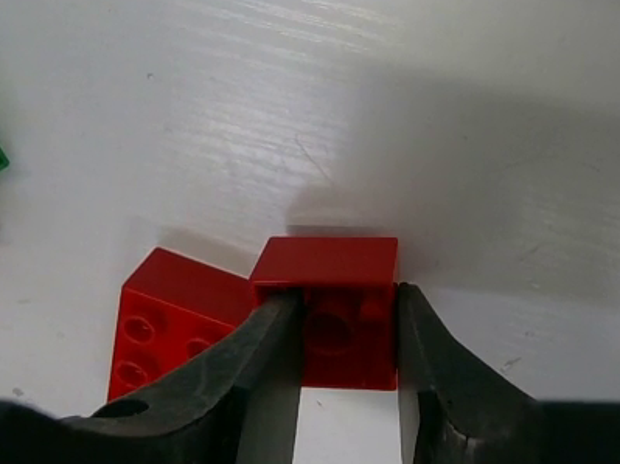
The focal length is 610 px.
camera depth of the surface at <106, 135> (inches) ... 6
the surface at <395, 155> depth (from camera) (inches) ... 6
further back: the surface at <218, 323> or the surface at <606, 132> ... surface at <218, 323>
